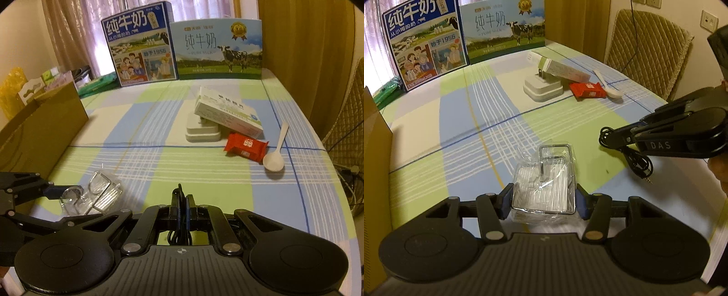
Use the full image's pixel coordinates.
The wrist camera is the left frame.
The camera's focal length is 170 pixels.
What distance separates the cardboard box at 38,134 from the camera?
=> 10.5 inches.
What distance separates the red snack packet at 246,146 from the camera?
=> 10.0 inches.
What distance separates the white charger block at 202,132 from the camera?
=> 11.5 inches.
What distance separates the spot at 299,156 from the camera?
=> 9.6 inches.
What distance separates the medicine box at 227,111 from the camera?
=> 10.3 inches.
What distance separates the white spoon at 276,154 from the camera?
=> 9.9 inches.
